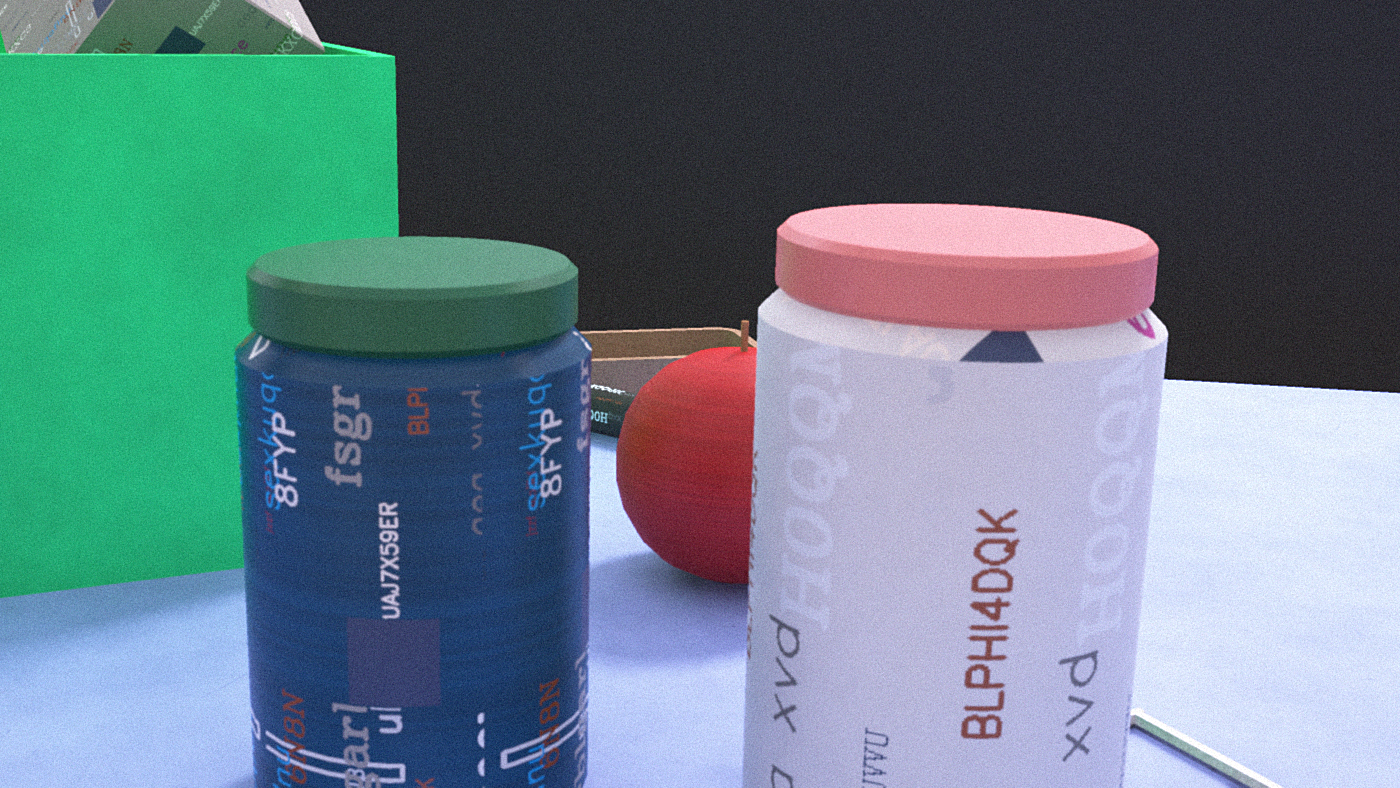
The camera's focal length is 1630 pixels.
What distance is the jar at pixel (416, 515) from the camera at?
34.4 centimeters
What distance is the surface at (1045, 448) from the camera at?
32.4 centimeters
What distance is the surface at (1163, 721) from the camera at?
45.3 centimeters
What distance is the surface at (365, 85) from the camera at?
53.2 centimeters
